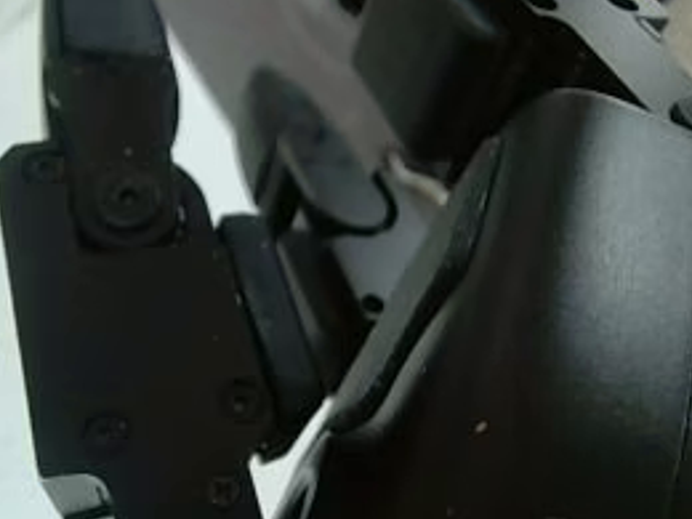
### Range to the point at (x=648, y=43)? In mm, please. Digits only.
94

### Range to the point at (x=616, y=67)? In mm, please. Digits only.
89

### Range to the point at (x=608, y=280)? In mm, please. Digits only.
67

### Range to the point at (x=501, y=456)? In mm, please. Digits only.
59

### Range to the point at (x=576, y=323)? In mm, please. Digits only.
65

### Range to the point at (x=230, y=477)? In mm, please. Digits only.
72

